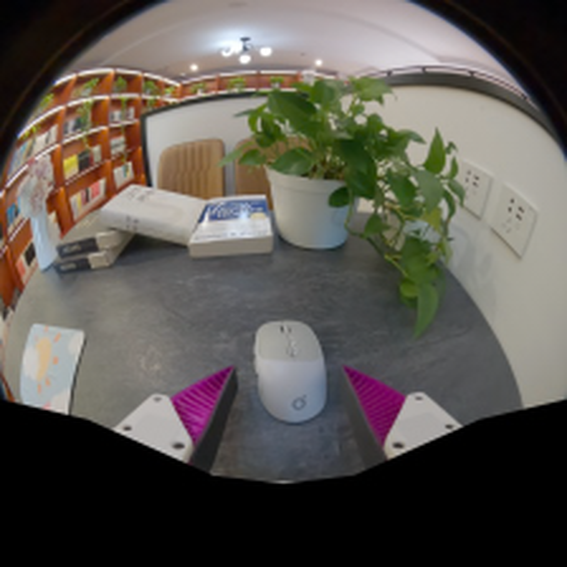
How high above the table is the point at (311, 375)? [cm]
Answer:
3.5
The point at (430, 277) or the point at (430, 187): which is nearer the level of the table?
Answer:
point at (430, 277)
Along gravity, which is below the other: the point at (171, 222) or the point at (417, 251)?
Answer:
point at (171, 222)
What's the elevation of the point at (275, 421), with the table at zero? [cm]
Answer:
0.0
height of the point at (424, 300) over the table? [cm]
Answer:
4.8
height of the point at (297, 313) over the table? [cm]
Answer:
0.0
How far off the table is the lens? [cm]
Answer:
20.5
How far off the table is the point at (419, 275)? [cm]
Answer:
5.8
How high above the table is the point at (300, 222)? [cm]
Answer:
5.2
